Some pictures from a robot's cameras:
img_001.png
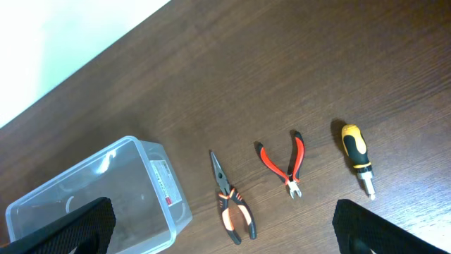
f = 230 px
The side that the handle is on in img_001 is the right.
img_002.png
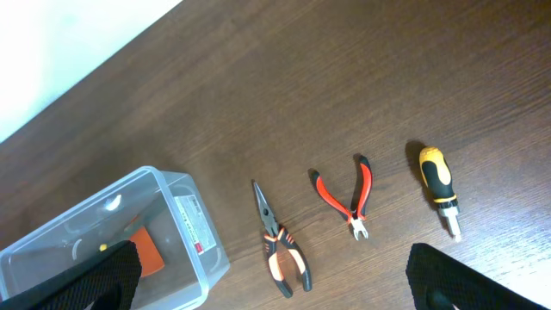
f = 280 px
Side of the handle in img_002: right.
